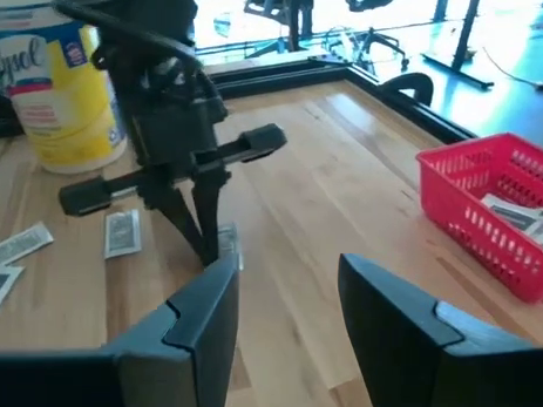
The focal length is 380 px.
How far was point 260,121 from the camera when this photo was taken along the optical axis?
534mm

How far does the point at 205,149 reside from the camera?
0.27 m

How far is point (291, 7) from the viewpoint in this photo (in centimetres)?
244.3

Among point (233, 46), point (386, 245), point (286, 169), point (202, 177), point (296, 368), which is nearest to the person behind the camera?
point (296, 368)

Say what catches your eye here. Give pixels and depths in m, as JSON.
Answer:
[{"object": "tall white wipes cylinder", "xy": [58, 90], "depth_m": 0.378}]

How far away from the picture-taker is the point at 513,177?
37.3 cm

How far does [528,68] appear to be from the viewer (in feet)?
9.54

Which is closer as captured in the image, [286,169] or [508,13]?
[286,169]

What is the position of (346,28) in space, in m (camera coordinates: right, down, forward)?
(0.600, -1.405, 3.071)

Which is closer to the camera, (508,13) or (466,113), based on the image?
(466,113)

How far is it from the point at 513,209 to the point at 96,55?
349mm

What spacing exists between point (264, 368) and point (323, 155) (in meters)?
0.27

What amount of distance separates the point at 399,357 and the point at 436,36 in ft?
13.52

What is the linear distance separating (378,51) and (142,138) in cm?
343.8

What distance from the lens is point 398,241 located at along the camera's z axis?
0.34m

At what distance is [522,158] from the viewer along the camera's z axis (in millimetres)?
363

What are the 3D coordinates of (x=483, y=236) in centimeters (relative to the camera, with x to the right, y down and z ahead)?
(16.4, 2.5, 30.0)

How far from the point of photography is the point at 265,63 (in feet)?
2.23
